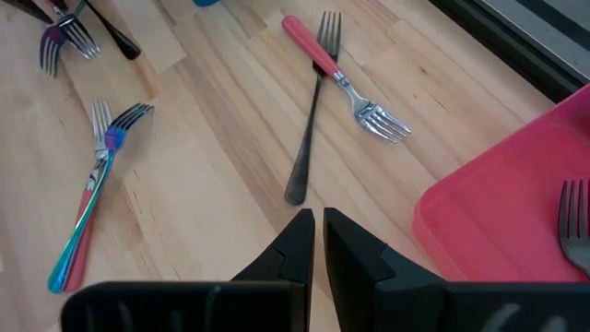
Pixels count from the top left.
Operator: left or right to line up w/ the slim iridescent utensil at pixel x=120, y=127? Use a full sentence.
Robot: To reach the slim iridescent utensil at pixel x=120, y=127, the hand has to go left.
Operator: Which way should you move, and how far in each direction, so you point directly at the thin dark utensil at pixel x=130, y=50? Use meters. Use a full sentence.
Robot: In the plane perpendicular to the gripper's axis, the tool must move to align with the thin dark utensil at pixel x=130, y=50 by 0.210 m left and 0.063 m up.
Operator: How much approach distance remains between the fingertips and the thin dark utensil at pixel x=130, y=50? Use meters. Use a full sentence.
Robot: Along the tool axis, the thin dark utensil at pixel x=130, y=50 sits beyond the tool tip by 0.295 m.
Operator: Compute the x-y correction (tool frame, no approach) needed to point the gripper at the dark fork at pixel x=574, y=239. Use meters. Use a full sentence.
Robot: The planar move that aligns the end effector with the dark fork at pixel x=574, y=239 is 0.210 m right and 0.078 m down.
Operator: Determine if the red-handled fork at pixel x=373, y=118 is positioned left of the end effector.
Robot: no
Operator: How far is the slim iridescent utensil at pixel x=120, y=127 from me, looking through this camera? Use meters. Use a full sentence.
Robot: The slim iridescent utensil at pixel x=120, y=127 sits 0.305 m from the camera.
